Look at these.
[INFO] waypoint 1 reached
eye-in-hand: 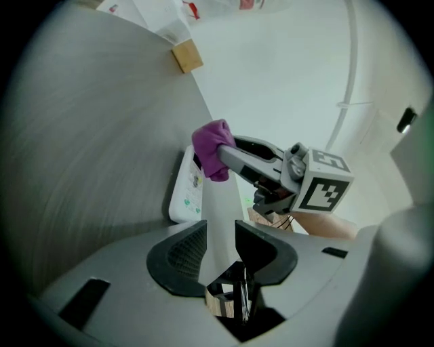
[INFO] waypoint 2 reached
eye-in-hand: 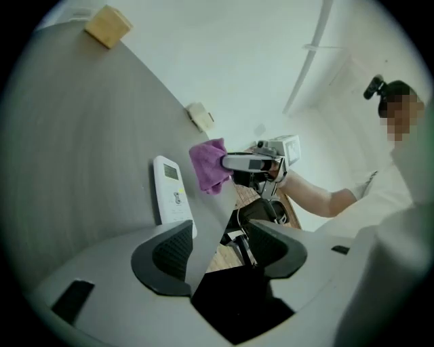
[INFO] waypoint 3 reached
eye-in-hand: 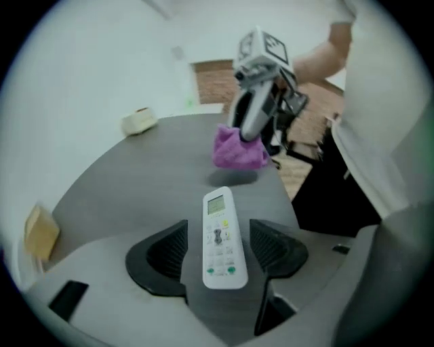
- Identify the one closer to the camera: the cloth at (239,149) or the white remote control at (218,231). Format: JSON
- {"estimate": "white remote control"}
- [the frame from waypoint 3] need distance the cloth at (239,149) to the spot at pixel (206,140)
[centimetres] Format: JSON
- {"estimate_cm": 23.7}
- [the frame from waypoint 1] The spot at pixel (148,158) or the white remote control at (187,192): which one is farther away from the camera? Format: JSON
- {"estimate": "white remote control at (187,192)"}
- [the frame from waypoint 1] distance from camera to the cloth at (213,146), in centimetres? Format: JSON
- {"estimate_cm": 15.4}
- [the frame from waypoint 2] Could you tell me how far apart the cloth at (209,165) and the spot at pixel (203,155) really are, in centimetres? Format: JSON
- {"estimate_cm": 2.0}
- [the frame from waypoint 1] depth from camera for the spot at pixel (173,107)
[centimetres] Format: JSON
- {"estimate_cm": 16.9}
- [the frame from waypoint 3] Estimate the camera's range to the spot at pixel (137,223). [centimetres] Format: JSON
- {"estimate_cm": 13.9}
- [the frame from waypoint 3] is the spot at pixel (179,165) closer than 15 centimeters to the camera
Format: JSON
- {"estimate": false}
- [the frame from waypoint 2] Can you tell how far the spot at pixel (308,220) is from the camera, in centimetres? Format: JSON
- {"estimate_cm": 145.4}
